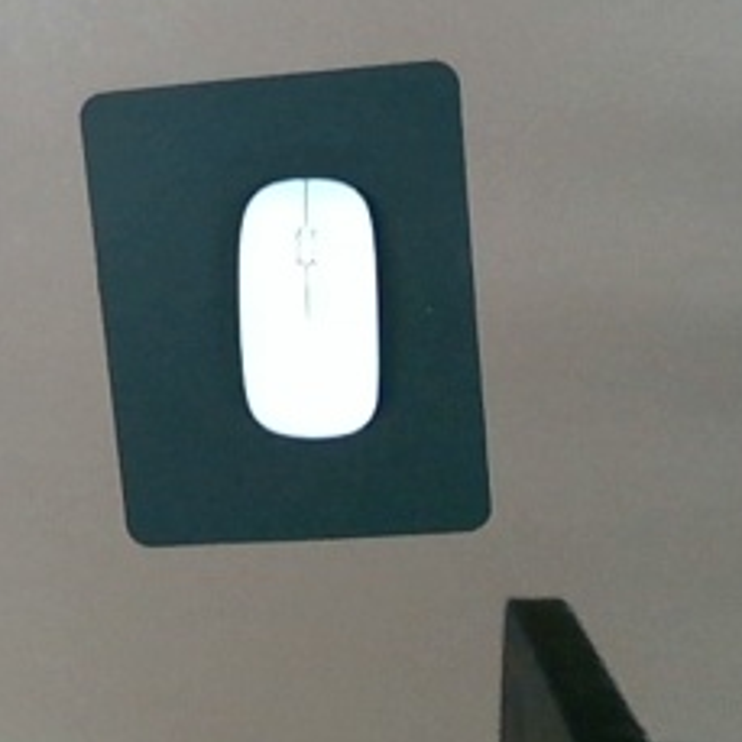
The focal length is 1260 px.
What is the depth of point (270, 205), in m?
0.53
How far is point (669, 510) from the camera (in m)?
0.55
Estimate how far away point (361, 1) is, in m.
0.53
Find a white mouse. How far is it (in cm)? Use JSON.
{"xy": [306, 241], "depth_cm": 52.8}
